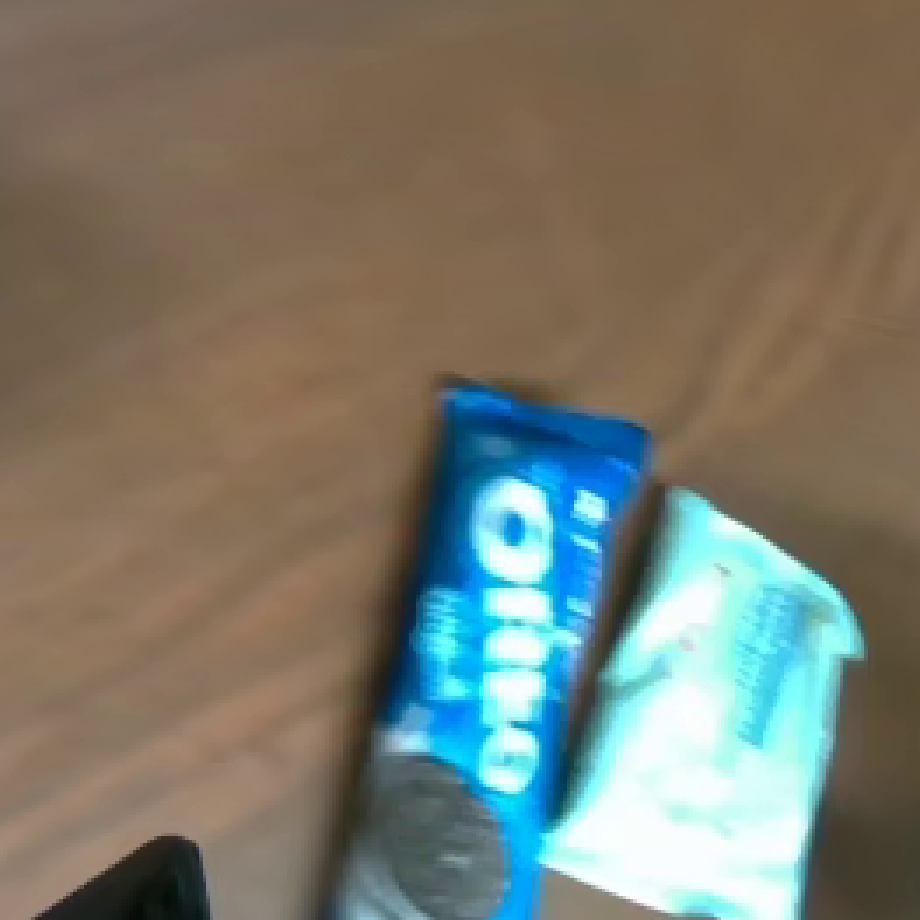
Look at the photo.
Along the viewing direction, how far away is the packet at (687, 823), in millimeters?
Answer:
~333 mm
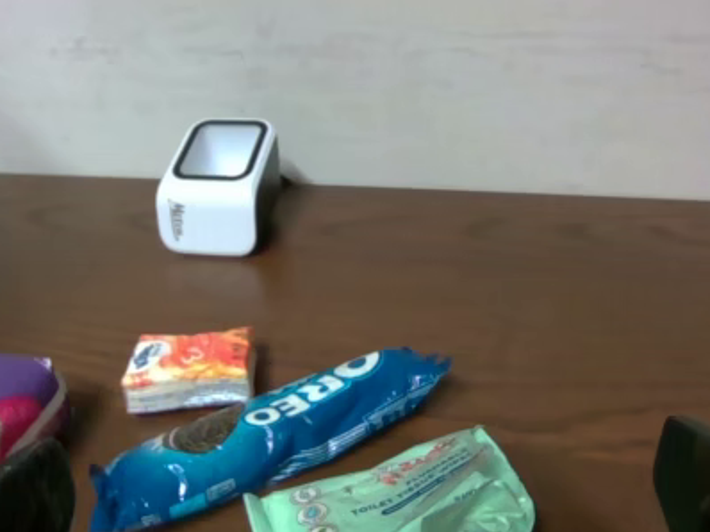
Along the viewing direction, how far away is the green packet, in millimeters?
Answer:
~235 mm
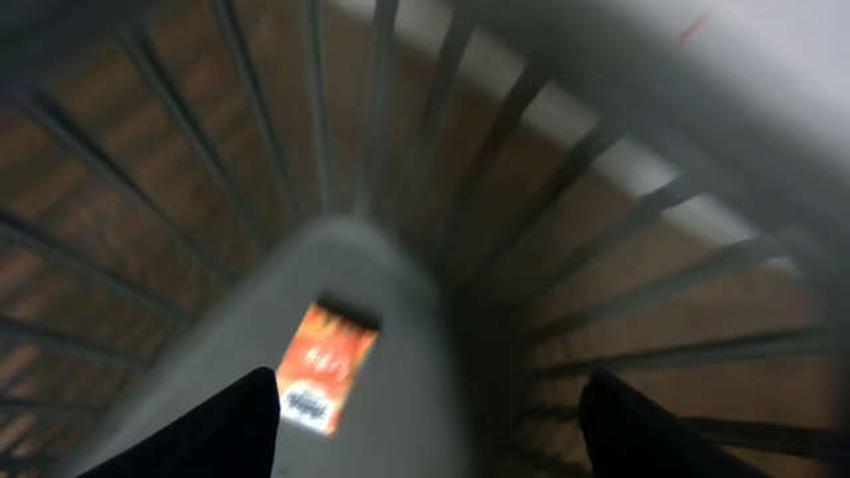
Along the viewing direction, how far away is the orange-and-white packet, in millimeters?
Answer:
~340 mm
